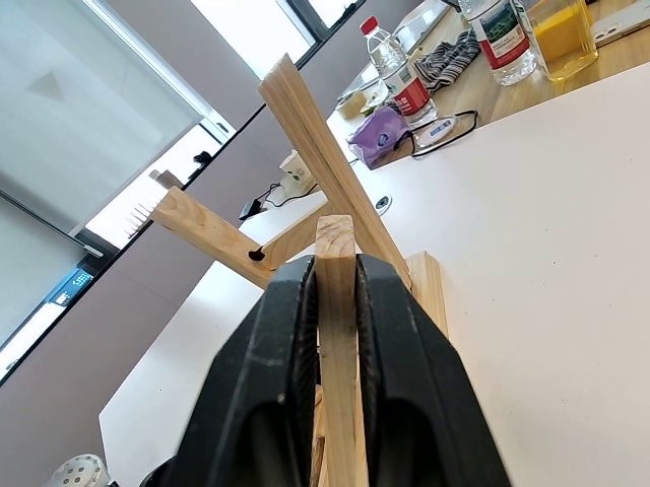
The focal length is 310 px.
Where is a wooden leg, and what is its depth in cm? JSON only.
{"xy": [282, 88], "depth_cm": 17.6}
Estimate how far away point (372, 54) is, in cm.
59.9
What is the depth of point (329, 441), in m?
0.125
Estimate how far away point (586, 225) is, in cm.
25.7
